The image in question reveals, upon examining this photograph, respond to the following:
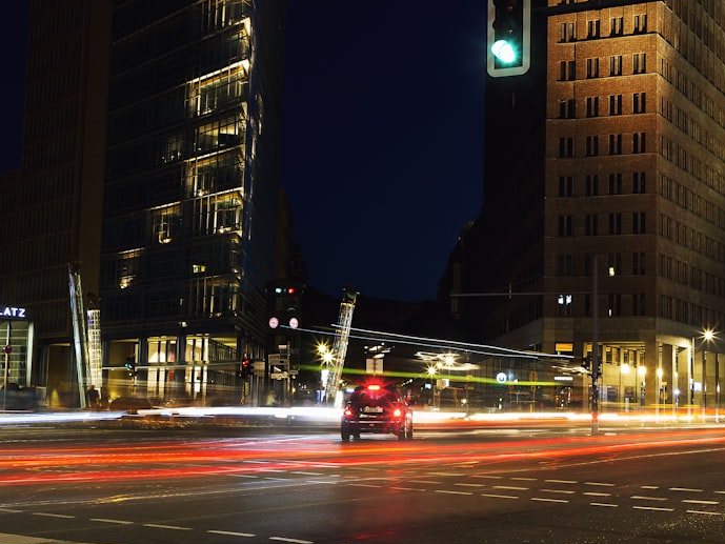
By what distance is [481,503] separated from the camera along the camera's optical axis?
15.5 metres

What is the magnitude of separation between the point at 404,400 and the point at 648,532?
21.6 metres

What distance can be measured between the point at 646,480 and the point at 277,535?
382 inches

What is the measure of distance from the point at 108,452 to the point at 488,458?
326 inches

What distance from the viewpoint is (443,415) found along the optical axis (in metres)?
56.5

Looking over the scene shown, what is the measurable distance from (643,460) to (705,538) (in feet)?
44.6

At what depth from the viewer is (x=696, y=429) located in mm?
49418

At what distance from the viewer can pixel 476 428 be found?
45901 millimetres

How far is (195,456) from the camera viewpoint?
2479 centimetres

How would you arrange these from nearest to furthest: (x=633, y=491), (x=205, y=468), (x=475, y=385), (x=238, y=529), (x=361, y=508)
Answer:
(x=238, y=529), (x=361, y=508), (x=633, y=491), (x=205, y=468), (x=475, y=385)

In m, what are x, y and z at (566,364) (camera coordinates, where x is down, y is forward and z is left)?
(5.80, 71.93, -12.78)

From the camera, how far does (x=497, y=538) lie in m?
12.0

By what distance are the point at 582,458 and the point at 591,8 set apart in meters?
14.1

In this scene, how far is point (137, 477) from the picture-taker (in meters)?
19.0

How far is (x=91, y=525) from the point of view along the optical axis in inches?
491

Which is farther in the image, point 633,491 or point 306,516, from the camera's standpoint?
point 633,491

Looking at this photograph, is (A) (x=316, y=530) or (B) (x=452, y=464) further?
(B) (x=452, y=464)

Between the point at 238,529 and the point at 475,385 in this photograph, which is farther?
the point at 475,385

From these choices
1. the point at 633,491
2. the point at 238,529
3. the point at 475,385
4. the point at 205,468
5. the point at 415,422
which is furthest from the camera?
the point at 475,385

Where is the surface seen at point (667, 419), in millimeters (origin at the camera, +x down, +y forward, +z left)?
(9016, 69967, -18651)

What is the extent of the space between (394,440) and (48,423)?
17436 millimetres

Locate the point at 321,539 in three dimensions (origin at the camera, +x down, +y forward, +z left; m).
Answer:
(2.69, 11.70, 0.41)

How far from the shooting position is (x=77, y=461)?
22332mm
